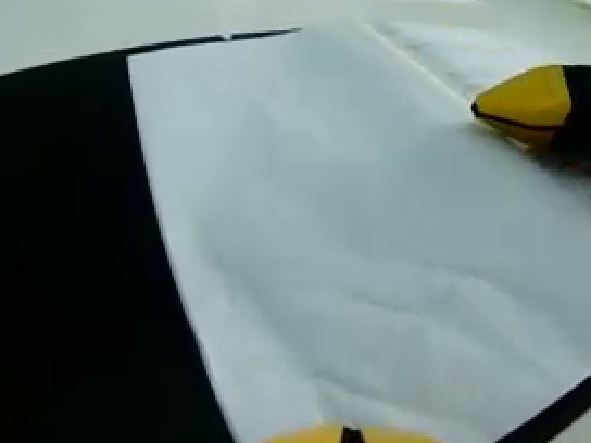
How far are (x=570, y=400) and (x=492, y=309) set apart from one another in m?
0.05

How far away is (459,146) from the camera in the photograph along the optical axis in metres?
0.23

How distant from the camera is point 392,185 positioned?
20.4cm

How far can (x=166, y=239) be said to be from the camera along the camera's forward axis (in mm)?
174

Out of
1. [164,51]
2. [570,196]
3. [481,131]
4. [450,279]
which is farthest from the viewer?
[164,51]

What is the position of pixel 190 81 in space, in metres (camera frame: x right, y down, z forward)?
(-0.066, -0.085, 0.267)

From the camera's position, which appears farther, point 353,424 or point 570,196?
point 570,196

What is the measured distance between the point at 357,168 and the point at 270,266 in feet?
0.23

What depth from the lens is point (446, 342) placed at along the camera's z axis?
0.15 meters

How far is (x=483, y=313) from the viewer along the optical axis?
0.508ft

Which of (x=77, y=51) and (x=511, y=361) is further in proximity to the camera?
(x=77, y=51)

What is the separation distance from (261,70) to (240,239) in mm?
144

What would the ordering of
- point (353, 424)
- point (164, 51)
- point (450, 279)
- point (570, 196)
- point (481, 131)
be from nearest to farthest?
point (353, 424), point (450, 279), point (570, 196), point (481, 131), point (164, 51)

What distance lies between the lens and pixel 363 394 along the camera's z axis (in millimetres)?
133

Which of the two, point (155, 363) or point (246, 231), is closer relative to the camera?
point (155, 363)

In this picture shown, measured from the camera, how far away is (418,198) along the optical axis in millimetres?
198

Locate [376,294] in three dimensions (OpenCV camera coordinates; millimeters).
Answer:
(29, 26, 160)

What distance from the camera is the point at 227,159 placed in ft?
0.70

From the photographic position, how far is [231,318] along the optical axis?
151mm

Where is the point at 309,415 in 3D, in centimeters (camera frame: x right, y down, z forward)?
(0.3, 5.7, 12.7)

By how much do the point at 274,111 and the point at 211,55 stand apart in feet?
0.28

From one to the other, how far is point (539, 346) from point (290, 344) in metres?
0.09
